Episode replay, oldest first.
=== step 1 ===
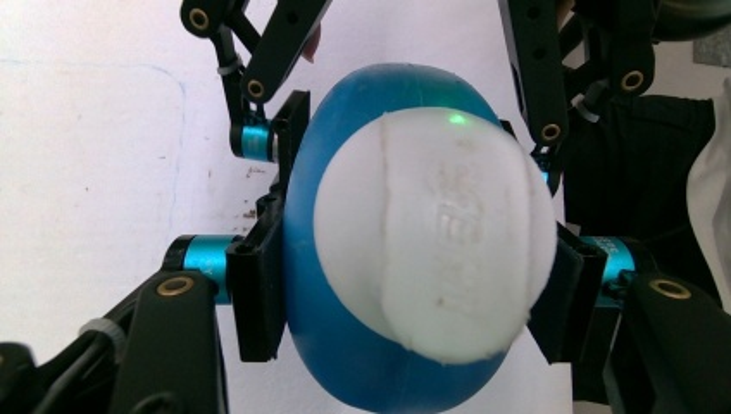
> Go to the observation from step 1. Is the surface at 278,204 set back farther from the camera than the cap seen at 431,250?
yes
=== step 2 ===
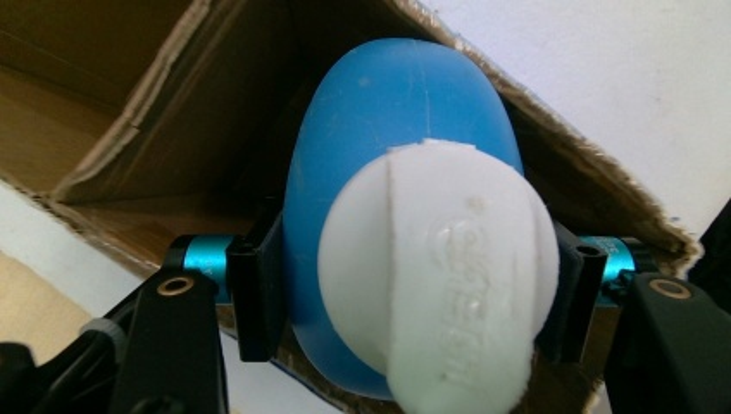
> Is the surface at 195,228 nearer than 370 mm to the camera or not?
yes
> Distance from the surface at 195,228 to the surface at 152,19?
about 165 mm
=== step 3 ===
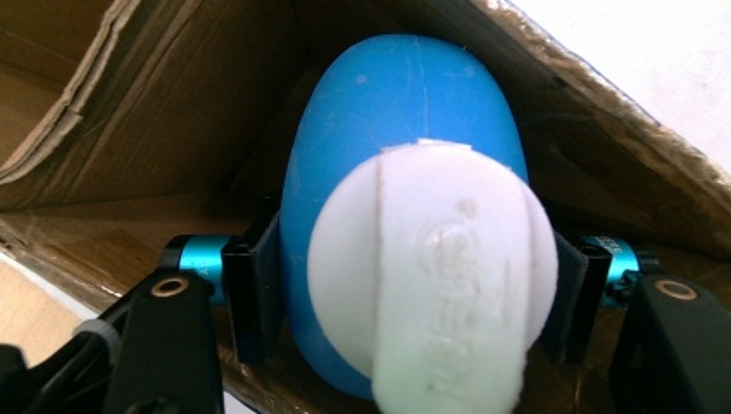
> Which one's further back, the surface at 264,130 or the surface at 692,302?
the surface at 264,130
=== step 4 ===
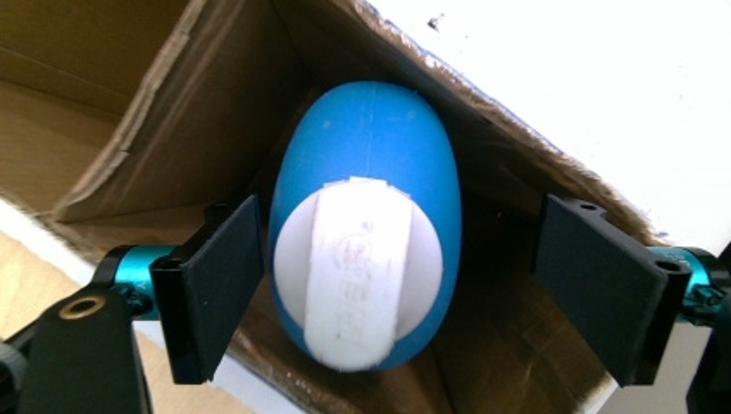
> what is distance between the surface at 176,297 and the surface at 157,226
about 93 mm
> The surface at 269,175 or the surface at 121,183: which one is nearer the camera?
the surface at 121,183
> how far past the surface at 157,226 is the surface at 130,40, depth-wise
about 76 mm
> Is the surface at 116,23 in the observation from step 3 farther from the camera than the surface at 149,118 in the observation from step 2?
no
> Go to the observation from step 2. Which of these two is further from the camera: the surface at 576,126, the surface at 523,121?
the surface at 576,126
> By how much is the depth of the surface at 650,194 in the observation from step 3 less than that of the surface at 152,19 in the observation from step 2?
138 mm
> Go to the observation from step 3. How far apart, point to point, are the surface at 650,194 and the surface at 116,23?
about 130 mm
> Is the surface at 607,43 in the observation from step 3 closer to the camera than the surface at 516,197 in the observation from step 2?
no
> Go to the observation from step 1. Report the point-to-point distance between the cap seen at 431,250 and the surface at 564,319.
about 42 mm
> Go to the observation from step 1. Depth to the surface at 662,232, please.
about 385 mm
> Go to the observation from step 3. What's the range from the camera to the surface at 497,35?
about 80 mm
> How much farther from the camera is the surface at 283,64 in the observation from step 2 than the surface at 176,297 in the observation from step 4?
131 mm
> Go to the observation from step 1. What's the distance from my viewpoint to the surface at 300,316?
about 85 mm
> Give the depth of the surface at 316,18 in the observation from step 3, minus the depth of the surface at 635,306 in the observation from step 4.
89 mm
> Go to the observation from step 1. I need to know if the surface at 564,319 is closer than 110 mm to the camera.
yes
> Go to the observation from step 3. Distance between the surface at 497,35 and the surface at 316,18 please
about 99 mm
